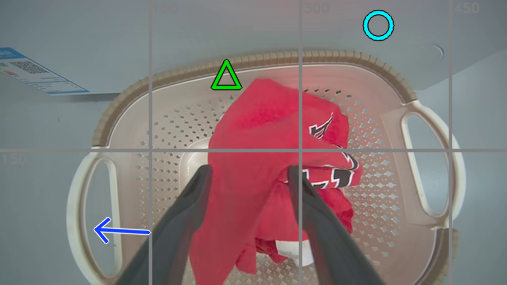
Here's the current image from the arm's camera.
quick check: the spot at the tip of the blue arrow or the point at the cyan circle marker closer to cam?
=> The point at the cyan circle marker
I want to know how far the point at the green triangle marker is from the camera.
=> Approx. 153 mm
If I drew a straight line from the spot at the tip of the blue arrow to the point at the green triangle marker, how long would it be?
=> Approx. 227 mm
